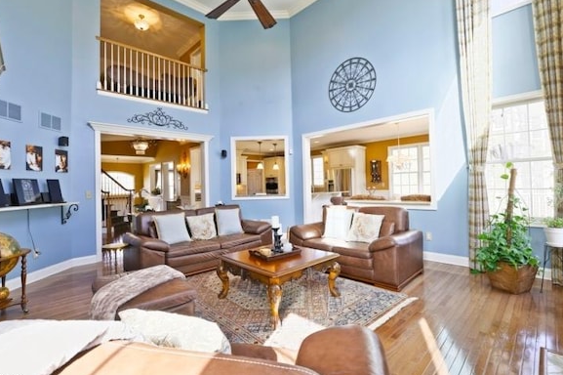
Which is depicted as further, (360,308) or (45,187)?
(45,187)

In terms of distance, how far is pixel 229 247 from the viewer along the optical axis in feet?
13.0

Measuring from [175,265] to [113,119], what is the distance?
307 cm

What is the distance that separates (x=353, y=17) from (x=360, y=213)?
3.87m

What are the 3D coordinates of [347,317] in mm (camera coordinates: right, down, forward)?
(593, 1164, 2420)

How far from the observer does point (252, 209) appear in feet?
20.2

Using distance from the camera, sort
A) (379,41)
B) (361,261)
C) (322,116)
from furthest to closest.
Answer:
(322,116) > (379,41) > (361,261)

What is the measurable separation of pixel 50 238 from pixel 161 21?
5448 mm

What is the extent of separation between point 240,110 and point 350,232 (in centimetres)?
393

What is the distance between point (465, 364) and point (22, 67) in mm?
5548

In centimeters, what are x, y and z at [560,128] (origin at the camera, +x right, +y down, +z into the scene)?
(315, -67, 301)

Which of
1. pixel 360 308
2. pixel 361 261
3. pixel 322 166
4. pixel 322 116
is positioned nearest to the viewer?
pixel 360 308

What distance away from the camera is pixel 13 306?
2.65m

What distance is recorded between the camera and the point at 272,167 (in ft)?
38.3

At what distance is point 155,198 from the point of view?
9.95 metres

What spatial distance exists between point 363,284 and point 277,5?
609 cm

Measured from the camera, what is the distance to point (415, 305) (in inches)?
105

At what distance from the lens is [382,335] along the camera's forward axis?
216 cm

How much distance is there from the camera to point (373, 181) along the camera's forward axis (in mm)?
9110

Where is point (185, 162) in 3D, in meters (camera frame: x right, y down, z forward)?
(-2.99, -0.78, 8.35)

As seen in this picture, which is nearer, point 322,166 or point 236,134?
point 236,134

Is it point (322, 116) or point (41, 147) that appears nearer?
point (41, 147)

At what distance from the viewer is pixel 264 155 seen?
38.7 feet
